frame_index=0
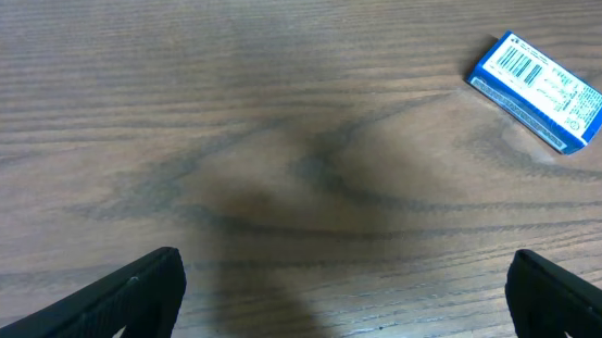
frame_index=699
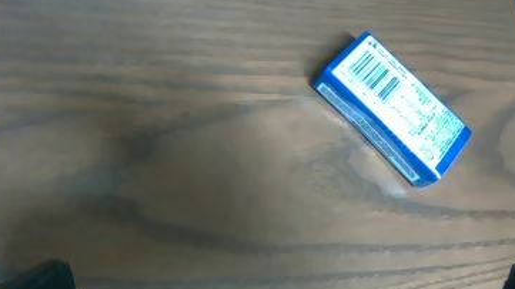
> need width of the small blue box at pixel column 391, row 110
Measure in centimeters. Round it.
4 cm.
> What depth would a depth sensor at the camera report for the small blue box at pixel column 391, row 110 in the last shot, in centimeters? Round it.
22 cm.
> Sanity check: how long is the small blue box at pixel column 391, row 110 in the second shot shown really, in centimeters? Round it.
8 cm.
